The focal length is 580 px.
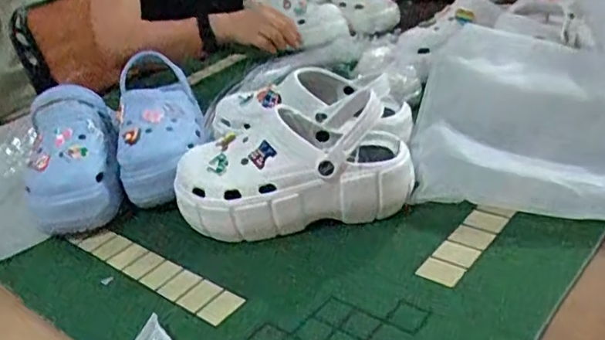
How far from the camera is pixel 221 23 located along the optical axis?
108.5 centimetres

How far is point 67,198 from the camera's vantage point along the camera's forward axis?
2.245ft

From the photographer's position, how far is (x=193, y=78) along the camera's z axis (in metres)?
1.218

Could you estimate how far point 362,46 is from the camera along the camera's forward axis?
1096 mm

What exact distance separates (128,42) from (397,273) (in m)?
0.871

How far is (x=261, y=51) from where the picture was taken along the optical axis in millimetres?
1082

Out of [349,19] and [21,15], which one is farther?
[21,15]

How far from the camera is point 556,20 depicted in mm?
952

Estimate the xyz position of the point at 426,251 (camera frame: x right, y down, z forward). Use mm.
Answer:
(125, 82, 586)

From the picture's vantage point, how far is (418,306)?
512mm

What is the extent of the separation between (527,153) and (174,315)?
1.402ft

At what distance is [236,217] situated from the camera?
0.621 m

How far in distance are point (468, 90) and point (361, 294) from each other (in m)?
0.323

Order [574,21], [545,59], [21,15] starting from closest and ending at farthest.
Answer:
[545,59], [574,21], [21,15]

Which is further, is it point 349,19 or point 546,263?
point 349,19

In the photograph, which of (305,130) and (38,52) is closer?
(305,130)

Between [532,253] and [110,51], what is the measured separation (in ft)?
3.283

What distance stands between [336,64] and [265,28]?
184 mm

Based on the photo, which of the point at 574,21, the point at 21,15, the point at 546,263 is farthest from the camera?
the point at 21,15

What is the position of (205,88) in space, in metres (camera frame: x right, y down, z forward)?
(-0.204, -0.172, 1.219)

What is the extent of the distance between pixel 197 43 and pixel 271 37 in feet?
0.529

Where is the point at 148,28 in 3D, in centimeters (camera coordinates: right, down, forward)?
(-30.9, -28.2, 115.9)

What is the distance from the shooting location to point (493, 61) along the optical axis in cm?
74.0
